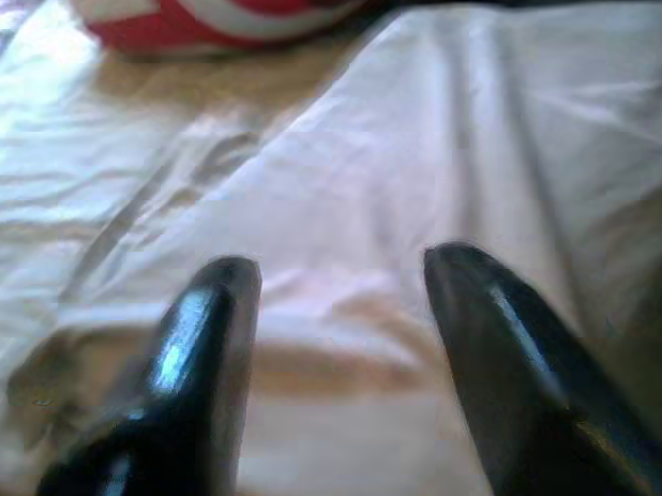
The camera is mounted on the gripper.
### Not the pixel distance, the real one: how far is the spot at x=454, y=224 from the spot at x=210, y=17? Tell me briefly.
About 60.9 centimetres apart.

### Determine whether the spot at x=210, y=17 or the spot at x=558, y=38 is closer to the camera. Answer in a sentence.
It looks like the spot at x=558, y=38 is nearer.

### Judging by depth only, is the spot at x=237, y=119 nearer to the viewer than the spot at x=318, y=279? Reply YES or NO.
NO

### Along the viewing direction, how far away is the spot at x=454, y=224? Tell me briefly.
About 28.4 centimetres.

### How much distance lies between the spot at x=318, y=279 and the spot at x=558, y=38, point to point? Tell me briefly.
Around 34.5 centimetres, point to point.

### what's the real distance the spot at x=585, y=28 to the spot at x=593, y=295
Tell me briefly.
approx 31.3 centimetres

### Tell me the distance from the viewpoint to the spot at x=593, y=295. Tell me briefly.
24.1 centimetres from the camera.

